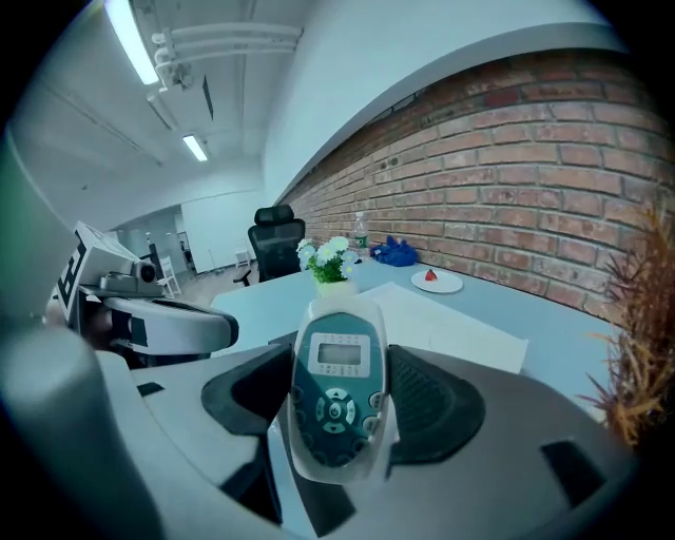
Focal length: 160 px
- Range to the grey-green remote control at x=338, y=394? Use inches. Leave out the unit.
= 2.7
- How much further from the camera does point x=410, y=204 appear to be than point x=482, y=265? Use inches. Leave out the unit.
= 7.4
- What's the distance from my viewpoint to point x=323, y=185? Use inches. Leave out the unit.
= 48.5
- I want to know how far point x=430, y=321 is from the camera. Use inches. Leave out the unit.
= 7.7
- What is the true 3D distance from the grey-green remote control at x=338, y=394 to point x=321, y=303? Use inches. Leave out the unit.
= 2.1
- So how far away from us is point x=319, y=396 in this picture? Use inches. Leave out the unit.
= 2.7
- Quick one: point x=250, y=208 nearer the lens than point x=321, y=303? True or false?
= false
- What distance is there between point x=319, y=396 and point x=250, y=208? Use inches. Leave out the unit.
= 192.4
